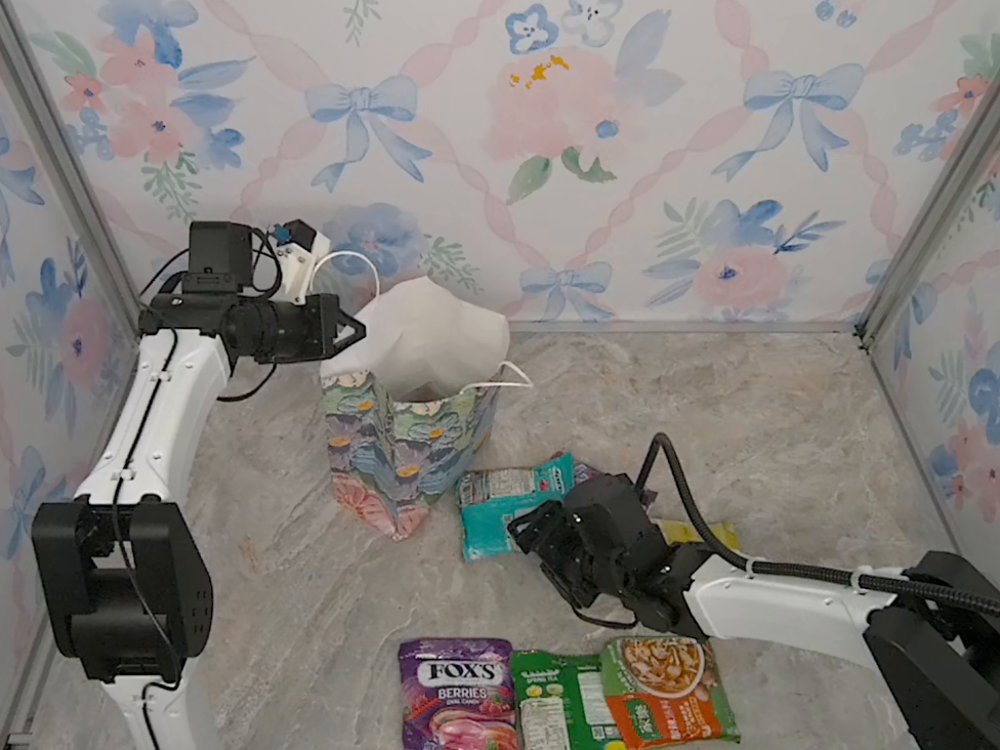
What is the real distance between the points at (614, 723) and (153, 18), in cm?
95.7
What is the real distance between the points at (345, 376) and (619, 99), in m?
0.513
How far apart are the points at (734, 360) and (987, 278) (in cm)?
34.0
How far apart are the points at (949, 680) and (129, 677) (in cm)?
53.9
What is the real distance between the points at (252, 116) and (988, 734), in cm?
98.4
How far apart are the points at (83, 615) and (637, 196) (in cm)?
88.4
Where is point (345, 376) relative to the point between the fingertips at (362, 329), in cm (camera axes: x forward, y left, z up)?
-6.1, 1.0, -5.7
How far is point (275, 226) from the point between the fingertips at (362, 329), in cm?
15.5
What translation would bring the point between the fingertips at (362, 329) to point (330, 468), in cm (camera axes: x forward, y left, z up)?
6.7, 4.8, -16.7
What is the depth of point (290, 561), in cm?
97.2
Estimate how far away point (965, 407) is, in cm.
104.6
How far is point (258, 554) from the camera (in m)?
0.979
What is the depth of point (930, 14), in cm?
89.4
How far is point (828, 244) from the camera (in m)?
1.152
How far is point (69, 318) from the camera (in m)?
1.061
